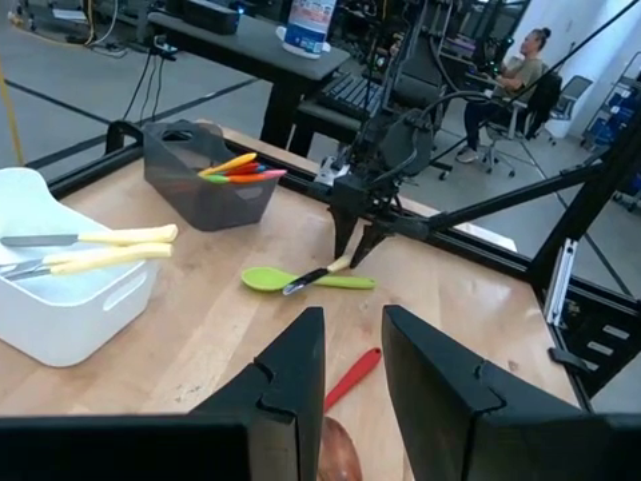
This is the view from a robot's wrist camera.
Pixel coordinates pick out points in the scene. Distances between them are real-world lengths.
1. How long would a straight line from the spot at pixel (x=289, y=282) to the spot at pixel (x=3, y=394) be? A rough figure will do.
approx. 0.31 metres
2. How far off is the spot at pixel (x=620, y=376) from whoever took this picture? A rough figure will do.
approx. 2.27 metres
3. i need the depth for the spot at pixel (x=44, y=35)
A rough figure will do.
approx. 3.93 metres
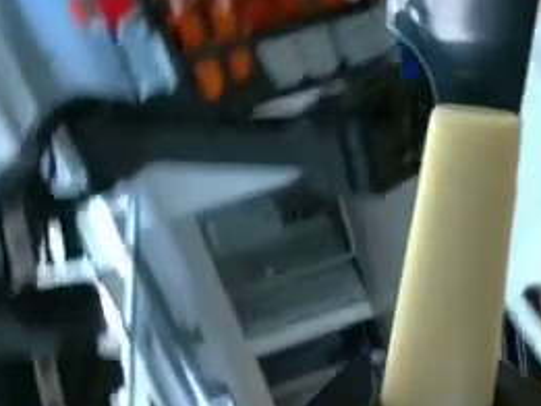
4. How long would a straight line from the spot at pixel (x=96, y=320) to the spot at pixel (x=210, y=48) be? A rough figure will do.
approx. 2.31 metres
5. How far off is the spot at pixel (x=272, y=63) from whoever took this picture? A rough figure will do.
approx. 2.68 metres
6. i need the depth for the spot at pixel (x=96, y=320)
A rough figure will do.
approx. 0.31 metres
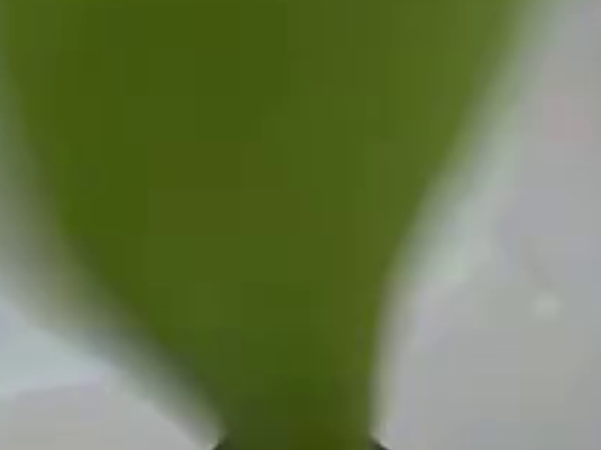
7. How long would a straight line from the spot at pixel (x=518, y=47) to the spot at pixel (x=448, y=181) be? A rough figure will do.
approx. 0.03 metres
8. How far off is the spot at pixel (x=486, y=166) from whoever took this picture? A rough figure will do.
approx. 0.18 metres
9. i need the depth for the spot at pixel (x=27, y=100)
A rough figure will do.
approx. 0.15 metres
